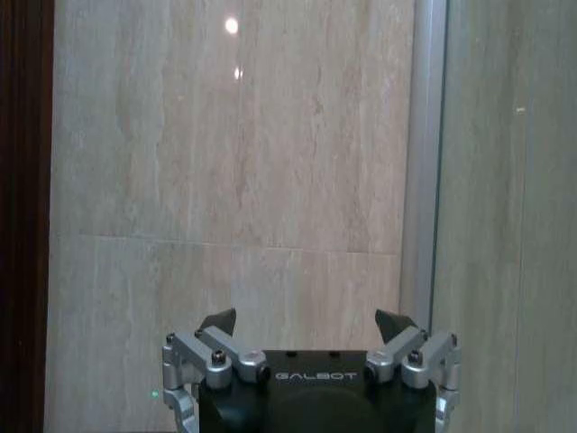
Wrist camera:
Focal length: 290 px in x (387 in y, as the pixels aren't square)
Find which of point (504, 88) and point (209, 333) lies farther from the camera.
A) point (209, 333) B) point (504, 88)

B

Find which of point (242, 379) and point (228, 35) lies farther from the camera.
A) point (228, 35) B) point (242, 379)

A

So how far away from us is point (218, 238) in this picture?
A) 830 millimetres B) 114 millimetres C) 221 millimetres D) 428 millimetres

D

